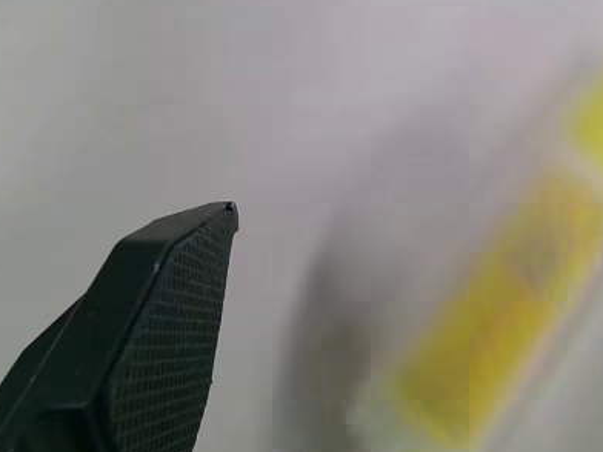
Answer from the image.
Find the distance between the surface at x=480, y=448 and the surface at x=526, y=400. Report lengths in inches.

Close to 0.5 inches.

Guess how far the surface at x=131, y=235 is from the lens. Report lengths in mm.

That's 80 millimeters.

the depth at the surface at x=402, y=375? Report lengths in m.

Roughly 0.116 meters from the viewpoint.

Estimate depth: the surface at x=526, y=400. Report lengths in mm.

Looks like 111 millimeters.

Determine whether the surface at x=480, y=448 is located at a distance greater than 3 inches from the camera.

Yes.

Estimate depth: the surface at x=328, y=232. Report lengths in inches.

That's 5.0 inches.

